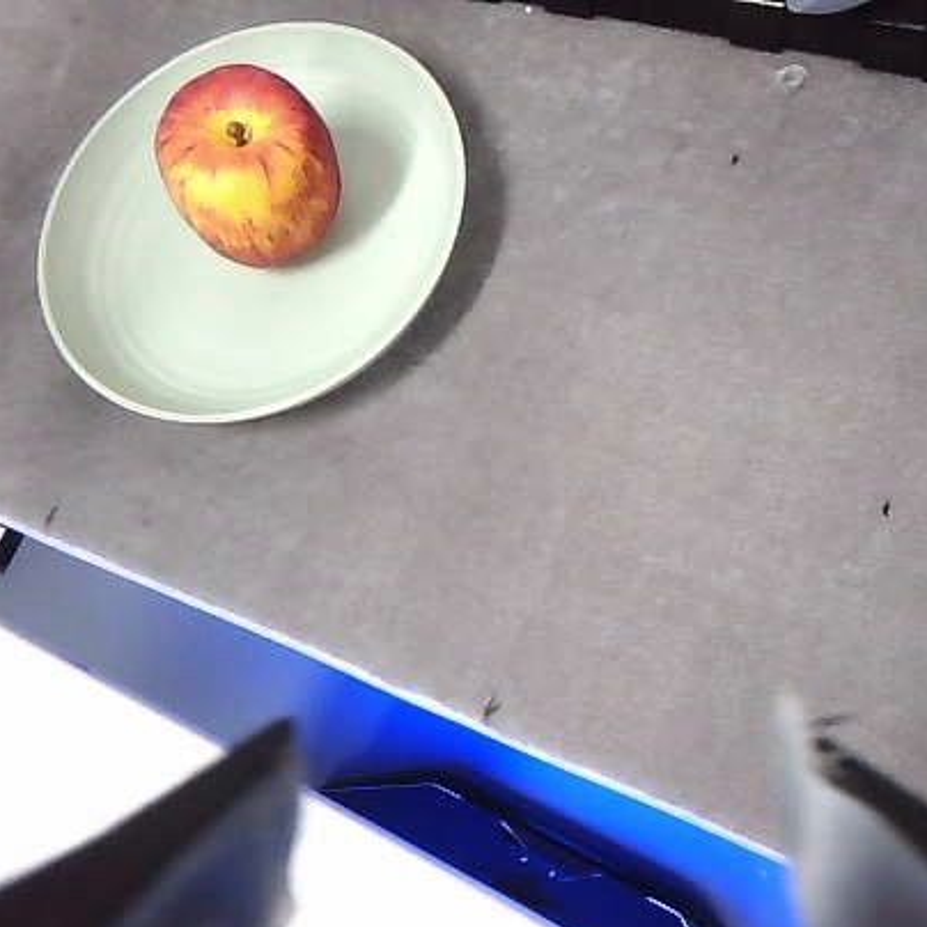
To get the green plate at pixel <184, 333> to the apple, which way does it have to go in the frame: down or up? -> up
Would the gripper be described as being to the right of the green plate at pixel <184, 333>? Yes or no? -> yes
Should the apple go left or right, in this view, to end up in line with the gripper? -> right
